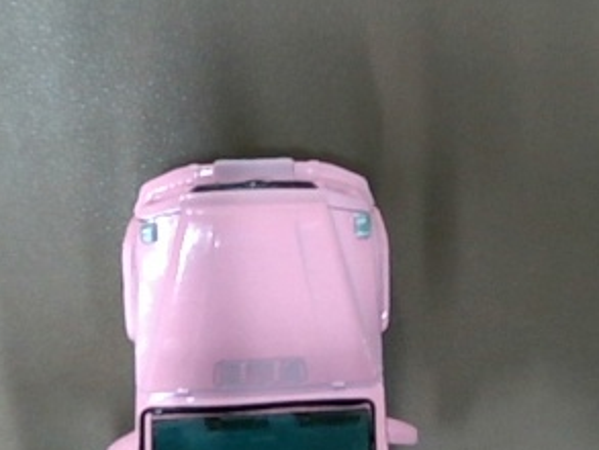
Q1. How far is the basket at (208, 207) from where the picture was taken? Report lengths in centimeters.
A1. not in this picture

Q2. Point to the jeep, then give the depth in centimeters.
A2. (262, 309), 14.0 cm

